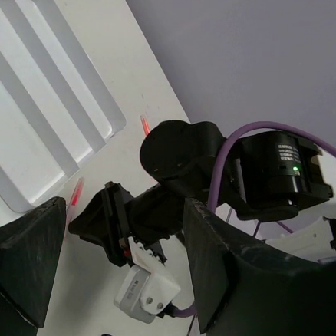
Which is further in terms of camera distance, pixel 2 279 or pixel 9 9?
pixel 9 9

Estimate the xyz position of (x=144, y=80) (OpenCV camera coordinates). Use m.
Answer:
(-0.056, -0.205, 0.709)

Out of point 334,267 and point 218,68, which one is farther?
point 218,68

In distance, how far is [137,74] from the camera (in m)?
0.693

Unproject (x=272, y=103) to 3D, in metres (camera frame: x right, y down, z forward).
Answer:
(0.275, -0.170, 0.832)

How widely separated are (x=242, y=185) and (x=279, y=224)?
78.4 cm

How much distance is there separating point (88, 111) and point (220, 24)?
460 mm

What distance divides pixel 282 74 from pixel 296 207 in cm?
59.2

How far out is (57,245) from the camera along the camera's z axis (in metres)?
0.128

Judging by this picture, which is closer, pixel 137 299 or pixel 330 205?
pixel 137 299

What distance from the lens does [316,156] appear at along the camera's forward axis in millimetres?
316

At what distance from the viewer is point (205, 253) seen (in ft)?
0.339

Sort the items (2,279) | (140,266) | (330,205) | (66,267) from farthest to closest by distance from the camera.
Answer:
(66,267)
(330,205)
(140,266)
(2,279)

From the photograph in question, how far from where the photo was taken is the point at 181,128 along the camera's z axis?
0.867ft

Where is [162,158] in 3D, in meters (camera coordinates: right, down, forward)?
(-0.005, -0.008, 0.261)

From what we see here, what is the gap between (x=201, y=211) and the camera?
0.398 feet

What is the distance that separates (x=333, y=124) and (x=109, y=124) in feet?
1.940

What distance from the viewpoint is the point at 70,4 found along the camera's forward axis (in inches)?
22.11

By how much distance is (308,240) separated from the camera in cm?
53.6

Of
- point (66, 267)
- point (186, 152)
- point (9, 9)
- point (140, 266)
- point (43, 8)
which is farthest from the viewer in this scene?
point (43, 8)

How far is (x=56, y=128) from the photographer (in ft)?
1.426

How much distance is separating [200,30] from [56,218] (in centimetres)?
78.0

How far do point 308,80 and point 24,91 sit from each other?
2.225ft
